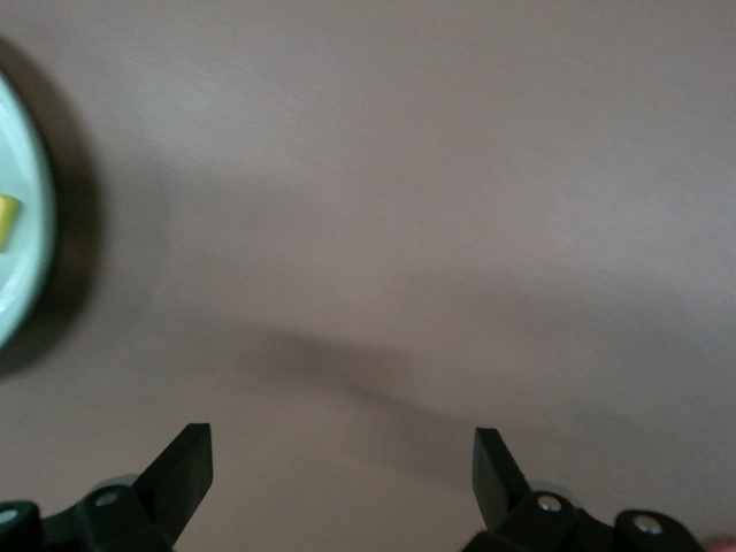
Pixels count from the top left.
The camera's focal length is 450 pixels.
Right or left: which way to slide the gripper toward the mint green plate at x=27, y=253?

Left

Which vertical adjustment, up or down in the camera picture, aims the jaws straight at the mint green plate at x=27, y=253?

Up

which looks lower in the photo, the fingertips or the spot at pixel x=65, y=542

The spot at pixel x=65, y=542

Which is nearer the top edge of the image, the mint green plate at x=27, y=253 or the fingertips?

The mint green plate at x=27, y=253

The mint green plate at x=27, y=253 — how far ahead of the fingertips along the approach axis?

Approx. 4.9 centimetres

